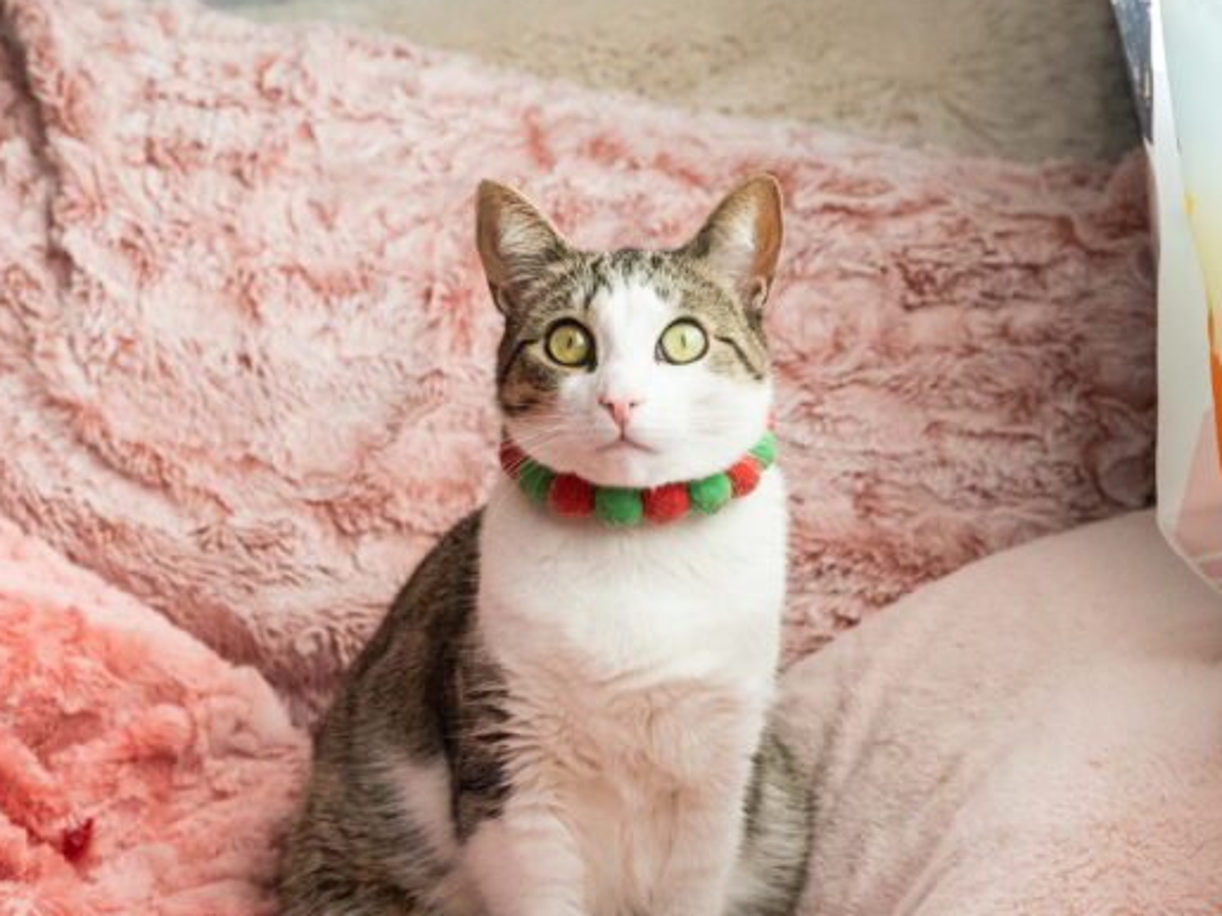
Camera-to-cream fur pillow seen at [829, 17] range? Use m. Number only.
1.58
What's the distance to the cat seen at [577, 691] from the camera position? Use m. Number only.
1.25
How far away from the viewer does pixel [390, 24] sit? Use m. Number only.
1.58
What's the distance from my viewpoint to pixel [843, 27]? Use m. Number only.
1.58
